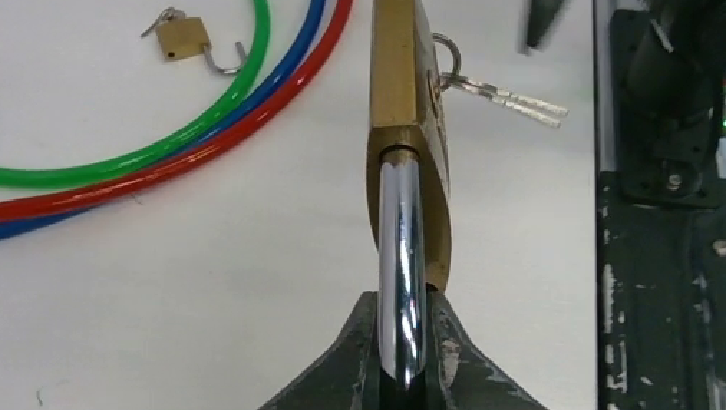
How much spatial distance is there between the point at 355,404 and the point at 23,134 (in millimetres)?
452

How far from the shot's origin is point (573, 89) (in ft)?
1.559

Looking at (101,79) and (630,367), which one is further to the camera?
(101,79)

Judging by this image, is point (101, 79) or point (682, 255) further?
point (101, 79)

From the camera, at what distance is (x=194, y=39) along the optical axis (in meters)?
0.498

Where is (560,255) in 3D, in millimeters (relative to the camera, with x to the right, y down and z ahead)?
(128, 33, 392)

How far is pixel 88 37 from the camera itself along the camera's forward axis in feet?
1.687

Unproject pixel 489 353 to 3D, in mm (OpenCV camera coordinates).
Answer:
(75, 87, 356)

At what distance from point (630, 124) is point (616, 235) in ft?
0.314

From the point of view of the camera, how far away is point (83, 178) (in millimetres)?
425

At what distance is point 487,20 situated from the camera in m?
0.522

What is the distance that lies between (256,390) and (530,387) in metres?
0.154

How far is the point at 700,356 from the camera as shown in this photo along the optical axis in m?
0.349

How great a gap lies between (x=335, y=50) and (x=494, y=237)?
0.206 m

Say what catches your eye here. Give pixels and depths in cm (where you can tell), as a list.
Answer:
- keys (497,101)
- small brass padlock (180,36): 50.1 cm

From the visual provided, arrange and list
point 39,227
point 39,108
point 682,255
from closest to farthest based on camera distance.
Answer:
point 682,255 → point 39,227 → point 39,108

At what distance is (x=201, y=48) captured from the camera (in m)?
0.500

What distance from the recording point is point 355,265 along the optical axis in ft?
1.283
